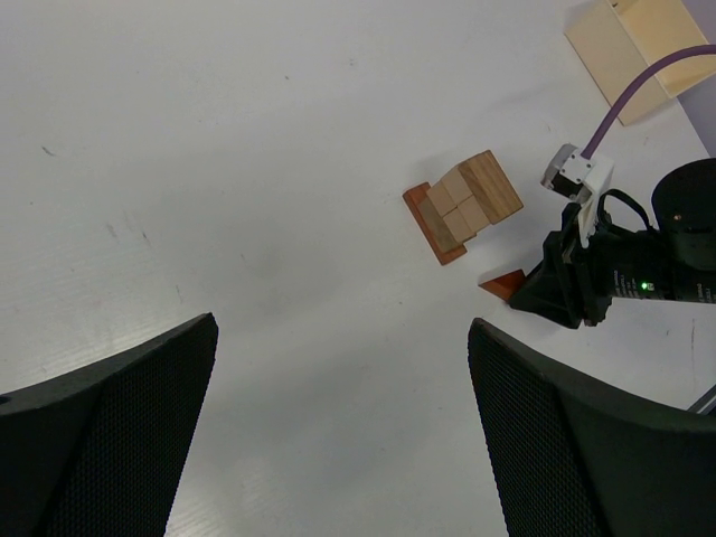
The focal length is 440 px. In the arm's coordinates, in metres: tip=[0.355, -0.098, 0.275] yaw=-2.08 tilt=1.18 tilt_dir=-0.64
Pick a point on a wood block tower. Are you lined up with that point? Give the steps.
Wood block tower: pixel (476, 196)
Going straight down, the gripper lands at: (260, 367)
Gap right in the picture ≈ 0.165 m
Gap up in the picture ≈ 0.146 m
Picture right, in the arm's axes = (cos(yaw), sin(yaw)) = (cos(-2.08), sin(-2.08)) = (-0.487, -0.873)
Picture up, in the arm's axes = (-sin(yaw), cos(yaw)) = (0.873, -0.487)
Move = gap right × picture right + gap up × picture up = 0.165 × (-0.487, -0.873) + 0.146 × (0.873, -0.487) = (0.047, -0.215) m
Target = tip + move = (0.355, -0.098) + (0.047, -0.215) = (0.402, -0.313) m
Length of the move = √(0.047² + (-0.215)²) = 0.220 m
Lined up (within 0.02 m)? 0.220 ≥ 0.02, so no
